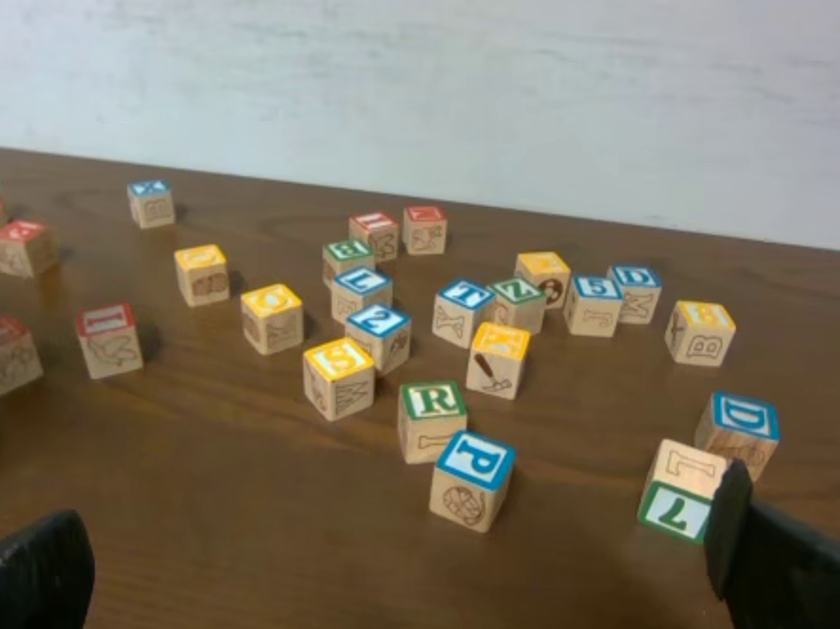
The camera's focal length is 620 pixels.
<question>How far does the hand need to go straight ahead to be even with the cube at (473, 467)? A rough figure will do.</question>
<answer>Estimated 0.16 m.</answer>
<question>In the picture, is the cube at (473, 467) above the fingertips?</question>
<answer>Yes.</answer>
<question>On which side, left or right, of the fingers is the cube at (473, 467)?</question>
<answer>For the cube at (473, 467), it's right.</answer>
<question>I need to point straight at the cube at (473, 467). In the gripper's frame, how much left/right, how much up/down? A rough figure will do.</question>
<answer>Move the gripper 0.03 m right and 0.10 m down.</answer>
